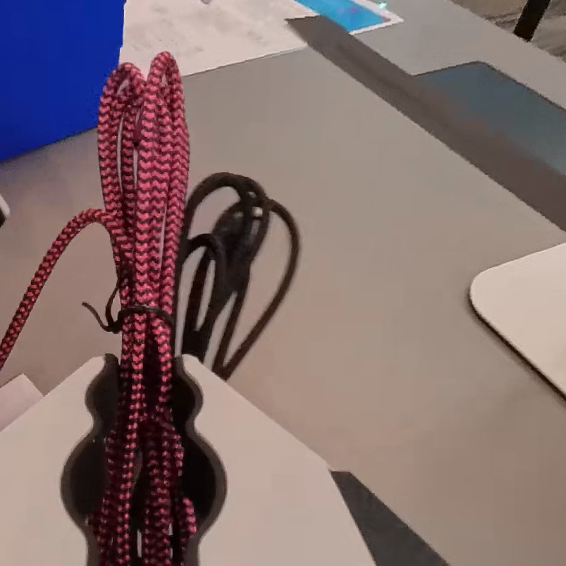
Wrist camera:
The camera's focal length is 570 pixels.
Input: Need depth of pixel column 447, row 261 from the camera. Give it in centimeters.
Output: 38.6 centimeters
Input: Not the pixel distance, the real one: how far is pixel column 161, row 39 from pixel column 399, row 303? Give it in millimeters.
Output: 355 millimeters
